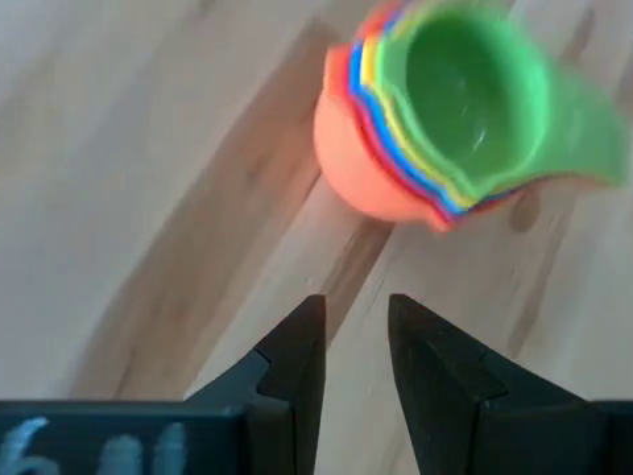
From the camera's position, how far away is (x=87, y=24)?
0.17 m

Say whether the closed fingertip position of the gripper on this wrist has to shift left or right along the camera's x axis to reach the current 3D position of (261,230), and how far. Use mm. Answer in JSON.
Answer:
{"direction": "left", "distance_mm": 35}

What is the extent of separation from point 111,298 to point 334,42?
0.495ft

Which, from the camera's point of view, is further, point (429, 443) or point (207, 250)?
point (207, 250)

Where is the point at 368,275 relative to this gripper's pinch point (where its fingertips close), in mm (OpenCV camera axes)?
(13, -2, 90)

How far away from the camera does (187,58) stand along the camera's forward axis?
18.1 centimetres

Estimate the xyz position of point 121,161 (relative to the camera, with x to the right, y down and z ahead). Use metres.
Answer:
(-0.076, -0.030, 0.168)

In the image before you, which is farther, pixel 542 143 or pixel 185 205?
pixel 185 205

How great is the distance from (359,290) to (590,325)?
15.0 cm

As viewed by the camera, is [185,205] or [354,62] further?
[185,205]

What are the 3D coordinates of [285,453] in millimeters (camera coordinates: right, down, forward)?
(-4, 25, 50)

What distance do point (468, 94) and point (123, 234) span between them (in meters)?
0.14

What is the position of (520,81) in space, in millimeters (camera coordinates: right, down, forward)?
(73, -56, 152)

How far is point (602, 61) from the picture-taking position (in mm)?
269

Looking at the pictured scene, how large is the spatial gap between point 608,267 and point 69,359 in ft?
0.94

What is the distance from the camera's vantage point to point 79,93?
16.5 centimetres

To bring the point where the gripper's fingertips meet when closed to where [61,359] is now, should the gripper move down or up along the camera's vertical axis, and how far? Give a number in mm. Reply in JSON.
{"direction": "down", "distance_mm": 24}

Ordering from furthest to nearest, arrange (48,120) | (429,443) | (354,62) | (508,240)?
(508,240) → (48,120) → (354,62) → (429,443)

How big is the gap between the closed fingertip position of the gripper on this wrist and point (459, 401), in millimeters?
46

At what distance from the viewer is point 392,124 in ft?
0.45

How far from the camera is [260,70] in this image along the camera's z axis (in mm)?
191

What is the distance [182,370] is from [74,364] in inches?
1.51

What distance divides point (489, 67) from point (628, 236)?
0.18 metres

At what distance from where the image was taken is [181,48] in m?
0.18

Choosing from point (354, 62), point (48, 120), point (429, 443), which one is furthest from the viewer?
point (48, 120)

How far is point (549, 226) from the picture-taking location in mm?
241

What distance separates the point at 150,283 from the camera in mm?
168
